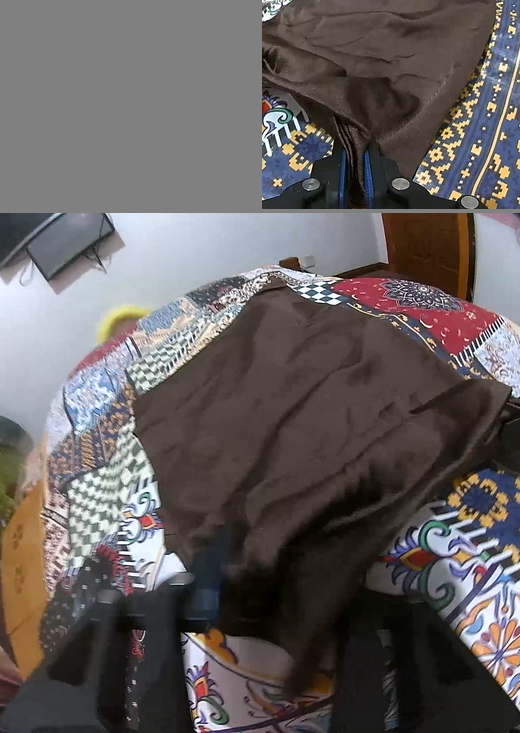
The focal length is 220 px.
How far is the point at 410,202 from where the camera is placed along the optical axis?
0.072m

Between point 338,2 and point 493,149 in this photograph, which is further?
point 338,2

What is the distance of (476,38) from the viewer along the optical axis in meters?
0.169

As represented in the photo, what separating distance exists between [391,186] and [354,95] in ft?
0.237

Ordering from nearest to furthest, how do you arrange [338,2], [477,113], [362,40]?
[477,113] < [362,40] < [338,2]

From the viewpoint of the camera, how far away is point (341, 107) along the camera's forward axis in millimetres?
126

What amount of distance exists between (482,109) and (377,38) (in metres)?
0.105

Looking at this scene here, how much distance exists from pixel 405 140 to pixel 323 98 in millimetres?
57

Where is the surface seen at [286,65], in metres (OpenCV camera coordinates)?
(-0.076, -0.028, 0.151)

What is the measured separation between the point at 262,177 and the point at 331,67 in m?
0.092

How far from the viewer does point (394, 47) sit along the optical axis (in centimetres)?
18.0

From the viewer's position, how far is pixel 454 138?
15.2 centimetres

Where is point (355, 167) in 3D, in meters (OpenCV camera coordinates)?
(-0.017, 0.032, 0.108)

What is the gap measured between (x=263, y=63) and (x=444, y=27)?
0.496 feet

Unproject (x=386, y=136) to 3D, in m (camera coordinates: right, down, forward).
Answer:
(-0.003, 0.020, 0.138)

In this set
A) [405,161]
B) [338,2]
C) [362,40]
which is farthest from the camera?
[338,2]

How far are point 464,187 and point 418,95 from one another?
0.236 ft

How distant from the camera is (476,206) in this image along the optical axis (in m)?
0.070

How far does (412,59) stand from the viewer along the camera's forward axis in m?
0.173

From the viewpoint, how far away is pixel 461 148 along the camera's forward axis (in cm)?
14.8

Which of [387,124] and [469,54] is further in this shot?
[469,54]

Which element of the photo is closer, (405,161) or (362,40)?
(405,161)

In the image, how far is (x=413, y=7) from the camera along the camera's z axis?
19.0cm
